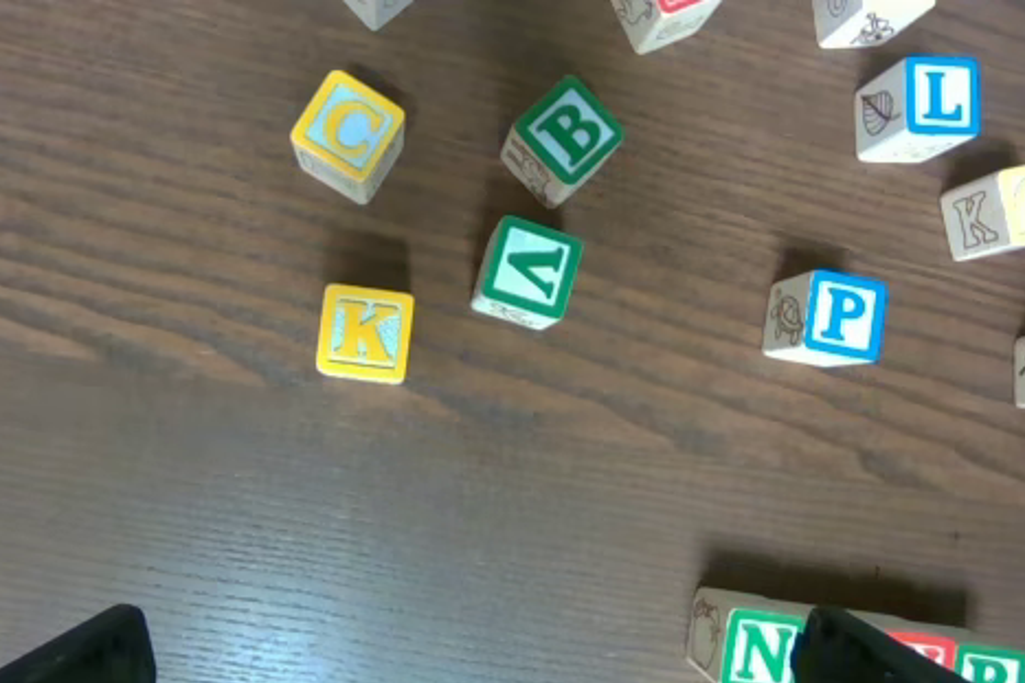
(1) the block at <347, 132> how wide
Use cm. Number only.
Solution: 3.3
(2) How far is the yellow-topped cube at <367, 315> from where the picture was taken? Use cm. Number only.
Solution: 24.1
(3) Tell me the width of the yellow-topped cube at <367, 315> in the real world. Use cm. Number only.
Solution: 2.9
